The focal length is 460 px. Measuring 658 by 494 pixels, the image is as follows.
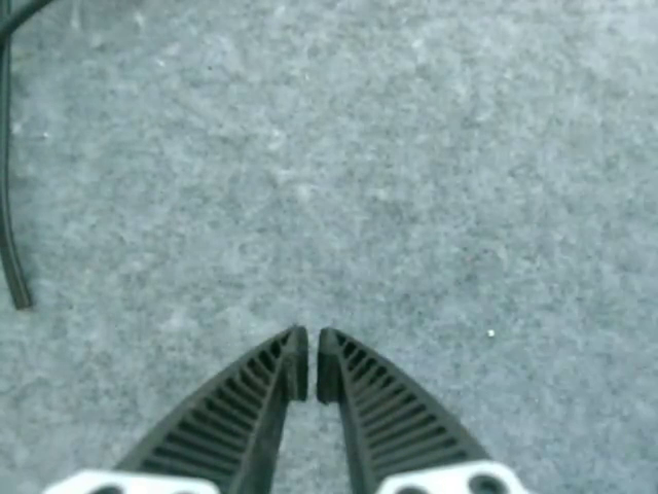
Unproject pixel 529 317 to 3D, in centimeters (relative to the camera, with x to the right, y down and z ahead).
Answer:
(5.6, 2.1, 13.9)

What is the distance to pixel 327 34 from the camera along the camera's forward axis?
147 mm

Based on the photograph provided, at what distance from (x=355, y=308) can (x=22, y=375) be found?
93mm

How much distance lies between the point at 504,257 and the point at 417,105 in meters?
0.054

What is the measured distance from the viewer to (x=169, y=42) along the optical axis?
5.58 inches

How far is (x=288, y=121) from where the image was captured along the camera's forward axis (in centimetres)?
14.1

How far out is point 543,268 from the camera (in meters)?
0.141

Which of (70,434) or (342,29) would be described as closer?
(70,434)

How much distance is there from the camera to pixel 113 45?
14.0cm

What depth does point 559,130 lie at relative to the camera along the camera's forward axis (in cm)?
14.8

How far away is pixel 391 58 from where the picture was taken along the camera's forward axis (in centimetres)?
14.7

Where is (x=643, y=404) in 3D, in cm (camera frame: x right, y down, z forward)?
(9.0, 4.7, 13.9)

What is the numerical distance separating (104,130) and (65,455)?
9.1 centimetres

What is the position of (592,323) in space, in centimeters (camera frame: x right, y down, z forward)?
(7.6, 2.3, 14.0)

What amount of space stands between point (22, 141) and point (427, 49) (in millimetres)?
125

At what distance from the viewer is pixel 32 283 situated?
0.130 m

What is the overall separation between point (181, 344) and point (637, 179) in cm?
14.9

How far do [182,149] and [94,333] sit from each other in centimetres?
5.8

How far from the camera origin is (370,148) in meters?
0.142
